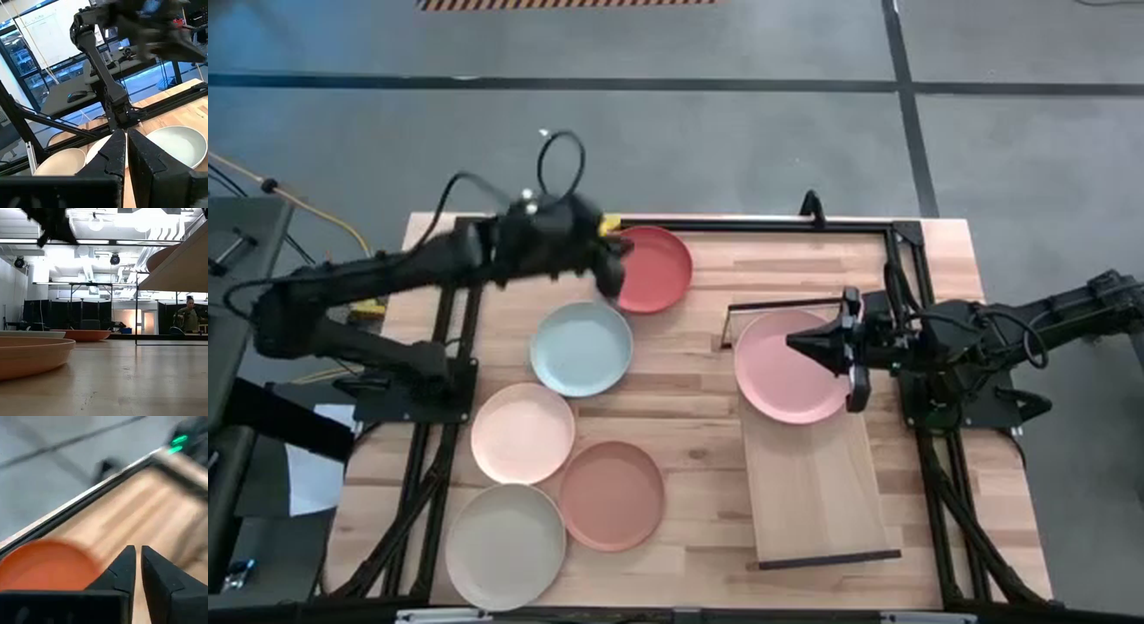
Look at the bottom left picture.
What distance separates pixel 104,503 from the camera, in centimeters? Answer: Around 50.9 centimeters.
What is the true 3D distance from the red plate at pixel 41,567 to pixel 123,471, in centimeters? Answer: Around 36.8 centimeters.
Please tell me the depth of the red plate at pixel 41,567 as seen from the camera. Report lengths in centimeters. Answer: Around 37.4 centimeters.
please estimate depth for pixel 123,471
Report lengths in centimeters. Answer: Around 58.1 centimeters.
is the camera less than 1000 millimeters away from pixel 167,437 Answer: No.
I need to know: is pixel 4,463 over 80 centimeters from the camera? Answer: Yes.
